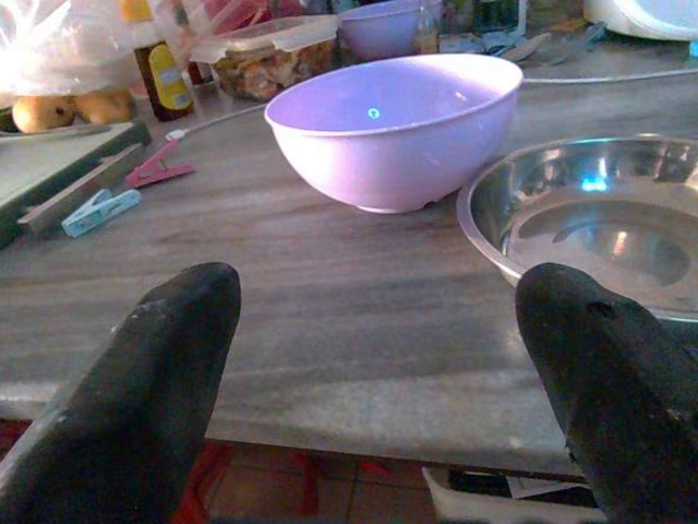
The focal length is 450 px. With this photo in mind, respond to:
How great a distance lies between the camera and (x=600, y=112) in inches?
12.63

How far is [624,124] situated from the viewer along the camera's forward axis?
29.9cm

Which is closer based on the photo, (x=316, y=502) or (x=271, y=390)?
(x=271, y=390)

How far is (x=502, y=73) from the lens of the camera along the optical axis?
241 mm

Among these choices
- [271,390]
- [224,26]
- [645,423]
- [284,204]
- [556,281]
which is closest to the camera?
[645,423]

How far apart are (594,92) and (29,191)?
0.448m

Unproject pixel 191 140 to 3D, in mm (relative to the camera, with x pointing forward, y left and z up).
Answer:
(430, 157, 118)

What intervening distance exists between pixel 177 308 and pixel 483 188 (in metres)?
0.167

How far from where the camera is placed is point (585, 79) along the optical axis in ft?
1.238

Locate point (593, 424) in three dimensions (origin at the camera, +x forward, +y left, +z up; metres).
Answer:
(0.071, -0.039, -0.026)

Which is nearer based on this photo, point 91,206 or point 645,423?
point 645,423

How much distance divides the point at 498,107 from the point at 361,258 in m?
0.093

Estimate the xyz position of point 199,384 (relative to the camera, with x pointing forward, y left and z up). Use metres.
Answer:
(0.078, 0.027, -0.022)

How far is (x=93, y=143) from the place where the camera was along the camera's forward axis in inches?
16.35

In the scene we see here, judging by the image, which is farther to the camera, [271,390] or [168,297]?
[271,390]

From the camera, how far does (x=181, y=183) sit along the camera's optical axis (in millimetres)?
342

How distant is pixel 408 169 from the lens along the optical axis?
0.202 metres

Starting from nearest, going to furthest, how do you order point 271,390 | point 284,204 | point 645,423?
point 645,423 → point 271,390 → point 284,204

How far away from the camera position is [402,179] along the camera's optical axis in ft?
0.676

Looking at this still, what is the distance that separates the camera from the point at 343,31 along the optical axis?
21.01 inches

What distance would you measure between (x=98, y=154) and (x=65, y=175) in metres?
0.045

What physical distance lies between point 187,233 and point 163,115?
30.1 cm

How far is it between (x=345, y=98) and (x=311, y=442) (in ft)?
0.709
